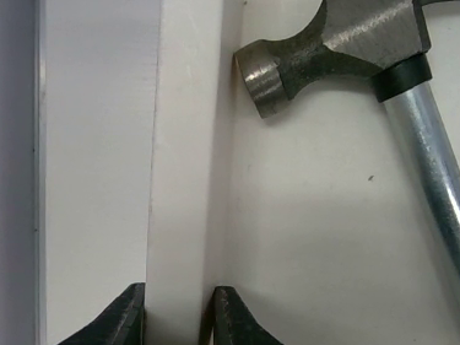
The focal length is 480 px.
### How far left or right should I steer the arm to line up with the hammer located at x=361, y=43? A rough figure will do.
right: 0.05 m

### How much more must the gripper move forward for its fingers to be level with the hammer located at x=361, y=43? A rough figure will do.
0.03 m

